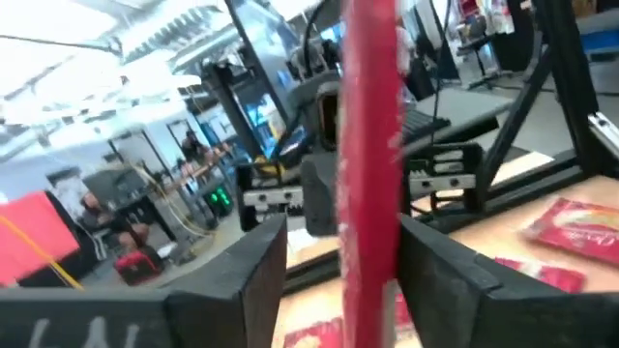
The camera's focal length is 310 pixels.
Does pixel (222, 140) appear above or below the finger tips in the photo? above
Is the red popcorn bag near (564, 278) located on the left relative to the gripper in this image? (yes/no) no
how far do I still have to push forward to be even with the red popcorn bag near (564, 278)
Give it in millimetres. 210
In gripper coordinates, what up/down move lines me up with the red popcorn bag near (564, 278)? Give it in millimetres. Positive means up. -184
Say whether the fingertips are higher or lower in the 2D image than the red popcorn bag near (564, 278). higher
